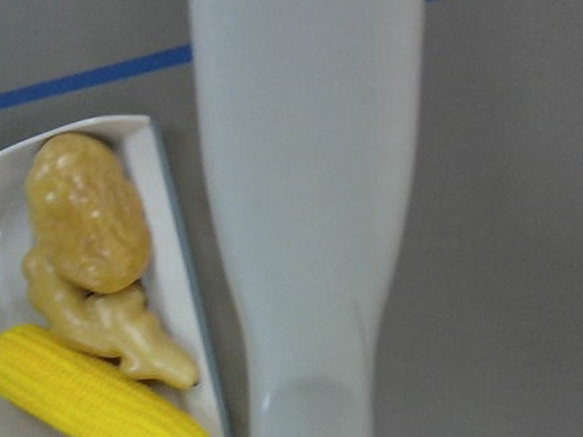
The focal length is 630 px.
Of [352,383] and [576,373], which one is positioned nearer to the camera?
[352,383]

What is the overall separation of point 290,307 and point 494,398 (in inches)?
10.36

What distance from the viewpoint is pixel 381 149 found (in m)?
0.115

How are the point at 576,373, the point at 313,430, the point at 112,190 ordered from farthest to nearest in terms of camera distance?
the point at 112,190
the point at 576,373
the point at 313,430

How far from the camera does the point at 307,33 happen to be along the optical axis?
4.36 inches

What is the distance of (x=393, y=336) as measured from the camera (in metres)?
0.352

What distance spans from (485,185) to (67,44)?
0.261m

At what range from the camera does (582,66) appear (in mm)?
310

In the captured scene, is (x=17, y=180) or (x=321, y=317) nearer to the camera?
(x=321, y=317)

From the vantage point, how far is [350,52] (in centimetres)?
11.2

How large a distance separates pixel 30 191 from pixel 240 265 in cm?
29.0

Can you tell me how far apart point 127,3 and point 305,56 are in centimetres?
29.8

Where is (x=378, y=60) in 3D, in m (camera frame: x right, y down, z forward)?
(0.015, -0.028, 0.114)

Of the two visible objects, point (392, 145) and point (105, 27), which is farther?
point (105, 27)

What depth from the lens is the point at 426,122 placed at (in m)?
0.334

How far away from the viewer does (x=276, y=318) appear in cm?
11.5

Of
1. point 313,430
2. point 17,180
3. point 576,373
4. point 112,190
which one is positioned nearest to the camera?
point 313,430

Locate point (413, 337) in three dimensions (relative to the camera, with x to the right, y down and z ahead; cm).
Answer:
(6.7, 6.6, 34.9)

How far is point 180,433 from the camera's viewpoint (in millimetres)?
368

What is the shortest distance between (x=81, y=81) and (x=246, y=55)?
0.308 meters

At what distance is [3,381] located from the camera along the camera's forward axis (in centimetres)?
38.5

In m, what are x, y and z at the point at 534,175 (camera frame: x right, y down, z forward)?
(0.119, -0.021, 0.321)

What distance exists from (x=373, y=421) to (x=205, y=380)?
0.104 meters
